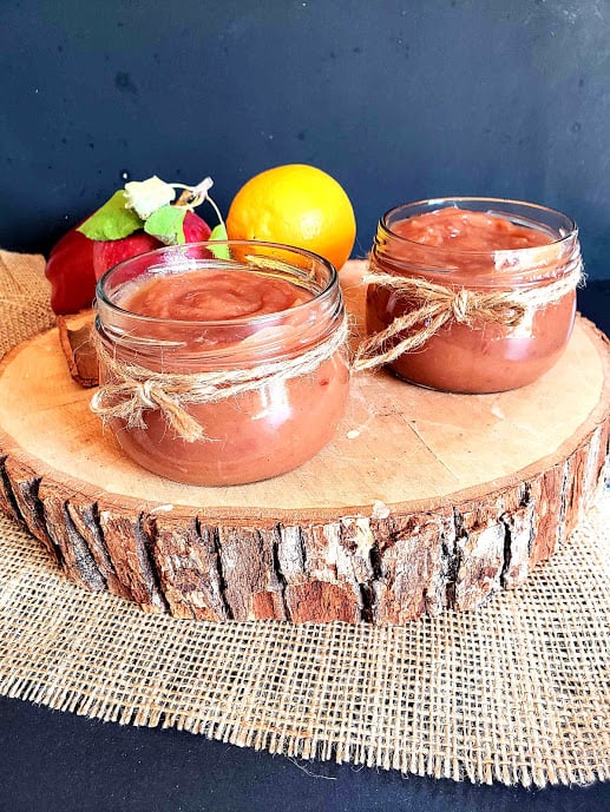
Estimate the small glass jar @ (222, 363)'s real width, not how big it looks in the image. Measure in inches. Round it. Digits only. 3
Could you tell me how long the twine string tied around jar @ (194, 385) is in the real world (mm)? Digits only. 86
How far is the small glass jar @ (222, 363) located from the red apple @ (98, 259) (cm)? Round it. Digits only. 17
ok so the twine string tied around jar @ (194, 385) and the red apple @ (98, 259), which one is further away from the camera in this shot red apple
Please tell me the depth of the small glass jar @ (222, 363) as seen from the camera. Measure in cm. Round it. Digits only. 37
